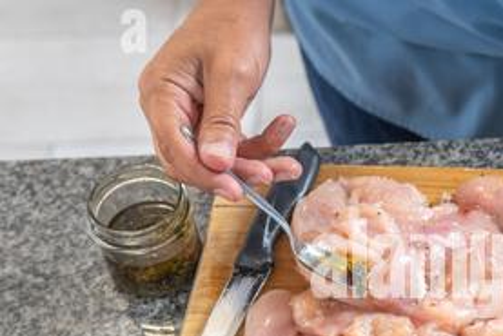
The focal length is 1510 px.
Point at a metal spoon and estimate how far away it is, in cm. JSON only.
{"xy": [300, 247], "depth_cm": 98.2}
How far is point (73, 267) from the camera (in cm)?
104.4
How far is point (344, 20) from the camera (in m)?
1.086
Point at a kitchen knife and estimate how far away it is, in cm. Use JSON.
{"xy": [242, 286], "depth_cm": 98.7}
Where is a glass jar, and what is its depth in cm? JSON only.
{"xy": [144, 229], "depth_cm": 97.0}
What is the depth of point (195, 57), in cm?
97.7
